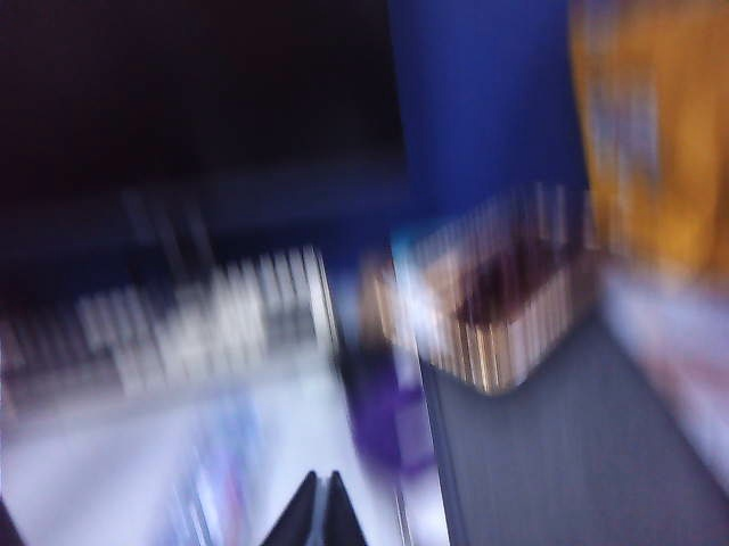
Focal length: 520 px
| how much farther the spot at pixel [519, 187] is than the spot at pixel [121, 481] | 0.208 m. |
| the dark bag @ [570, 456] distance from the spot at pixel [246, 452] | 0.301 m. |
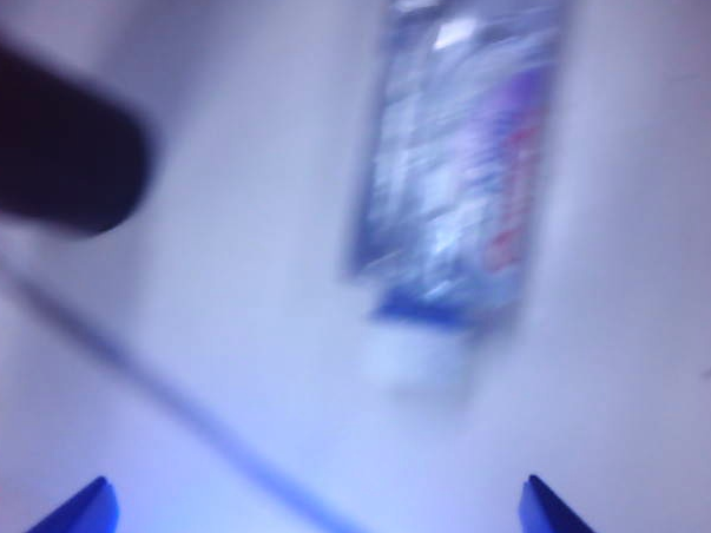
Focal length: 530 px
| how much farther the spot at pixel [243, 333] is than the table @ [619, 376] | 0.048 m. |
| the spot at pixel [587, 27] distance from the table @ [619, 376] | 0.127 m. |
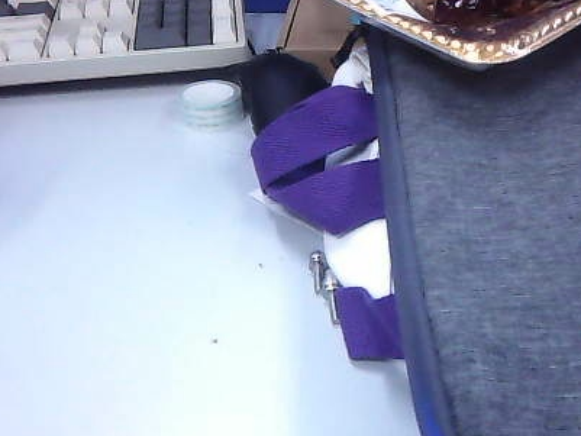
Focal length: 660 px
| how much farther the grey bag @ [578, 257] is than the spot at pixel [413, 378] | 0.039 m. |
| the grey bag @ [578, 257] distance from the spot at pixel [225, 280] | 0.175 m. |
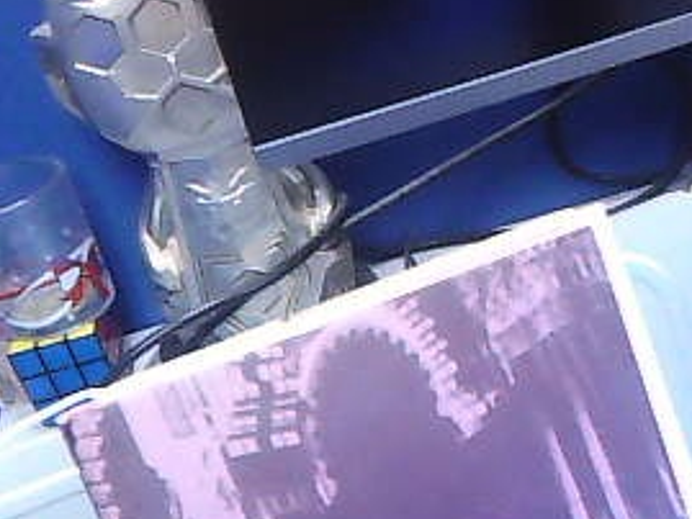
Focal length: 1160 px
| how much farther the spot at pixel [111, 14] is than the spot at pixel [286, 427] | 0.349 m. |
| the spot at pixel [194, 268] distance from the spot at pixel [111, 14] | 0.147 m. |
